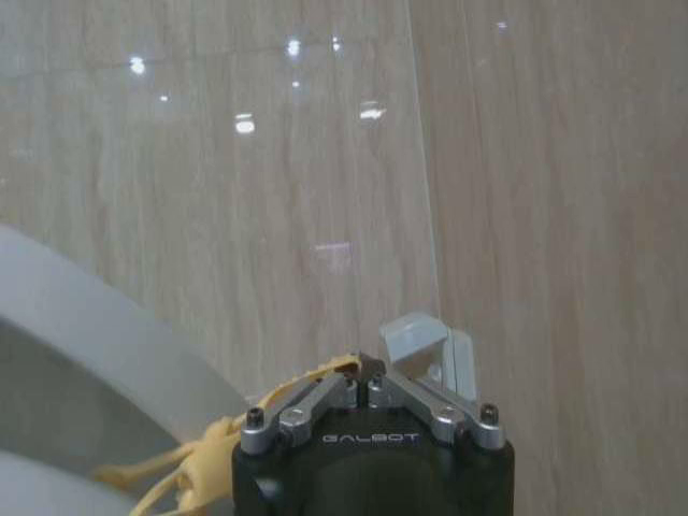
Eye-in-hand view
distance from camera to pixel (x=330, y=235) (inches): 28
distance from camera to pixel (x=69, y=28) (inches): 27
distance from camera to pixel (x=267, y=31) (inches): 28
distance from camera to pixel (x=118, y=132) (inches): 27
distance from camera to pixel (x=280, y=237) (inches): 27
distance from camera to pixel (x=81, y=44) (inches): 27
